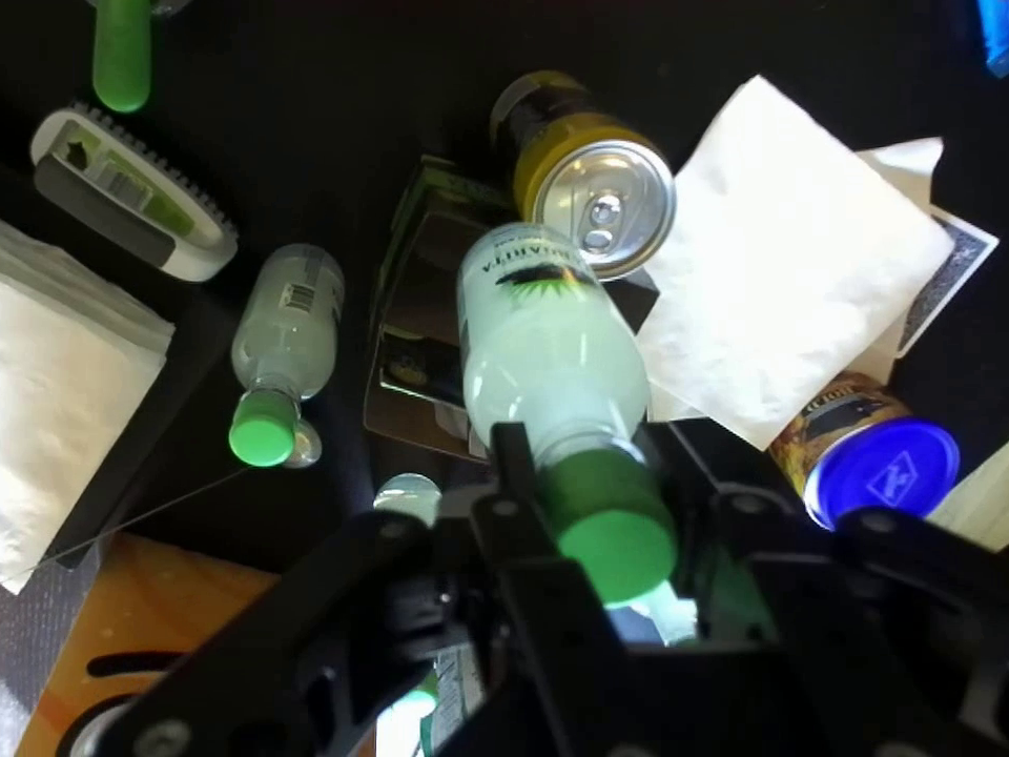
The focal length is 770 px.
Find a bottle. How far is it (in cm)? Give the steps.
Pixel: (290, 319)
Endpoints: (235, 339), (331, 372)
Span in pixels = sqrt((331 - 235)**2 + (372 - 339)**2) = 102 px
Physical span ~ 4.7 cm
Distance = focal length * physical span / span in pixels = 770 * 4.7 / 102 = 35.5 cm
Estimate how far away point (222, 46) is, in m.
0.382
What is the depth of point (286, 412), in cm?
31.1
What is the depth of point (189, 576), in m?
0.523
